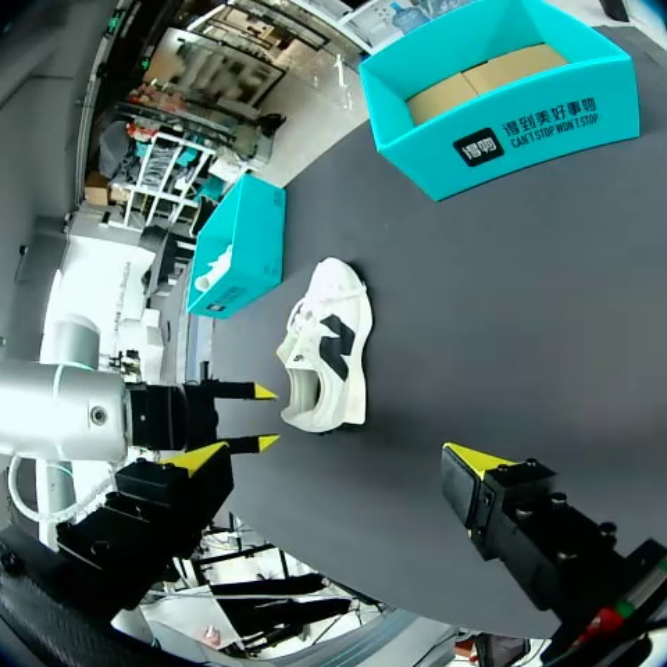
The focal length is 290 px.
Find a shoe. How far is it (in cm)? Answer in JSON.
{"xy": [320, 353], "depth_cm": 41.8}
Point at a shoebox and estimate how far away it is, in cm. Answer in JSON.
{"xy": [437, 107], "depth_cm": 39.0}
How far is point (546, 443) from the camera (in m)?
0.250
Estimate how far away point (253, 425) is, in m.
0.717
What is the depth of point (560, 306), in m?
0.257
